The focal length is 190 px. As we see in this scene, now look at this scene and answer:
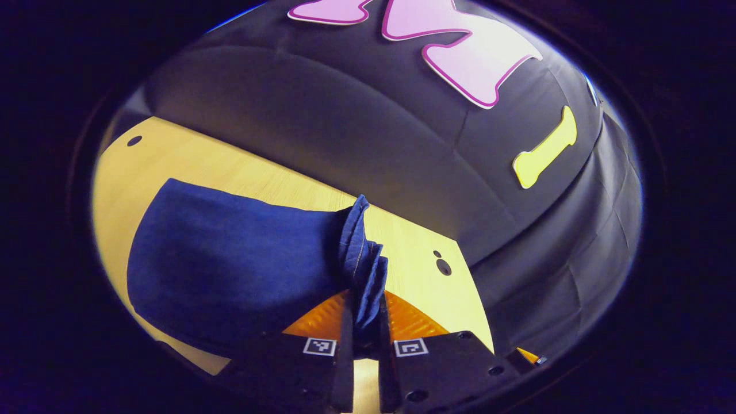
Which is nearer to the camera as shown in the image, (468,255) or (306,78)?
(306,78)

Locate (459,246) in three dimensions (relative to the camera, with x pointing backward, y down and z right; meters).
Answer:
(-0.580, 0.146, 0.321)

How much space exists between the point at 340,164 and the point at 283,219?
7.19 inches

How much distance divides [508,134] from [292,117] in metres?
0.39

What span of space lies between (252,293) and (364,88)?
307 millimetres

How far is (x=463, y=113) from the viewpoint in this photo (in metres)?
0.23

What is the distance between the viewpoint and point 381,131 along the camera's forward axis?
0.27 m

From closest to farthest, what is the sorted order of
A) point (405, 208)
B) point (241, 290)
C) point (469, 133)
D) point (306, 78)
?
1. point (241, 290)
2. point (306, 78)
3. point (469, 133)
4. point (405, 208)

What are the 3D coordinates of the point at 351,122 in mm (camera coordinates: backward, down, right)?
(-258, -157, -26)

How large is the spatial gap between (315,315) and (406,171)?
314mm

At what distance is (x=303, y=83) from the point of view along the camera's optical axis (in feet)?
0.64

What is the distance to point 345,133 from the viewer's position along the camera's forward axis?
0.28m

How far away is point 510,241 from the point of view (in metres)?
0.54

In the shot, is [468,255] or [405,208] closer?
[405,208]

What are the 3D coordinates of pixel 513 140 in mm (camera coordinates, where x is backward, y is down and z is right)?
(-252, -158, 289)

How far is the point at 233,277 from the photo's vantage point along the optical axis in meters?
0.12

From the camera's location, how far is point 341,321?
8.8cm

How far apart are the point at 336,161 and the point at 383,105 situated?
148mm

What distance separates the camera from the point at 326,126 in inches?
10.44

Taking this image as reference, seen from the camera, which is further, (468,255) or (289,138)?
(468,255)

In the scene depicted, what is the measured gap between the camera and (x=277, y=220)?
193 mm

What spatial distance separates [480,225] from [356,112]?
0.48 metres

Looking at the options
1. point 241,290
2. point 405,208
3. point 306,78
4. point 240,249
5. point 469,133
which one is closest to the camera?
point 241,290
